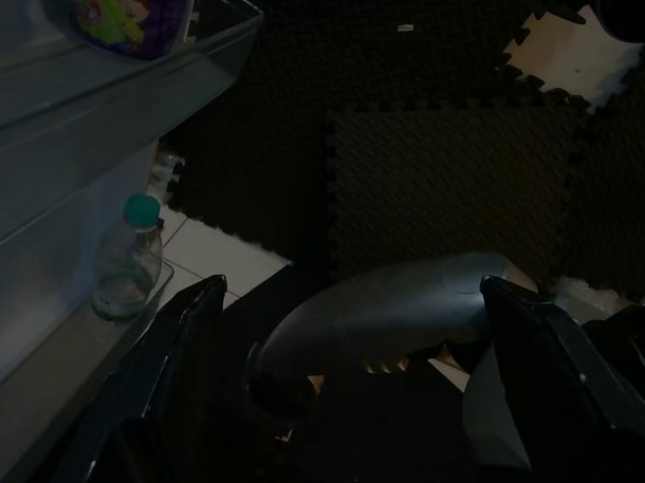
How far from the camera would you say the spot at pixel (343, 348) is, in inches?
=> 16.1 inches
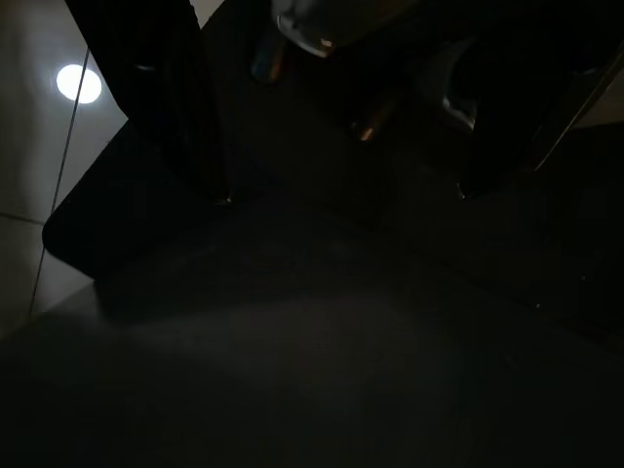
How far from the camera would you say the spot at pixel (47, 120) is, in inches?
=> 23.0 inches
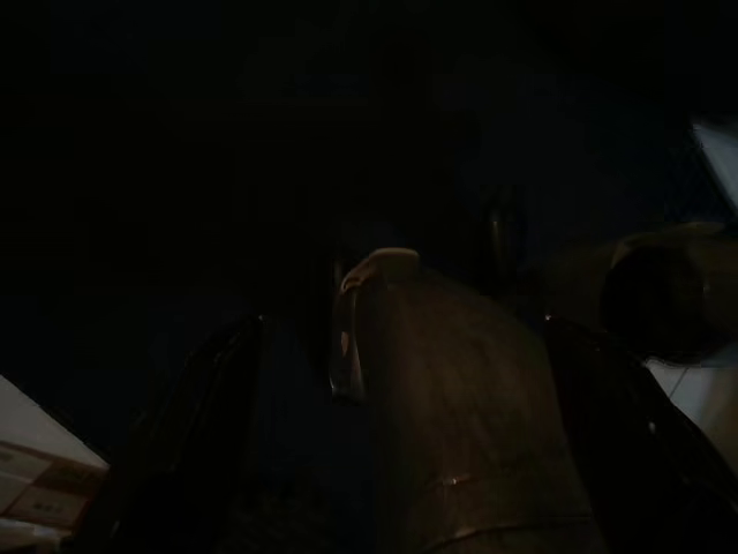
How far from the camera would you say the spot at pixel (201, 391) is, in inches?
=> 3.0 inches
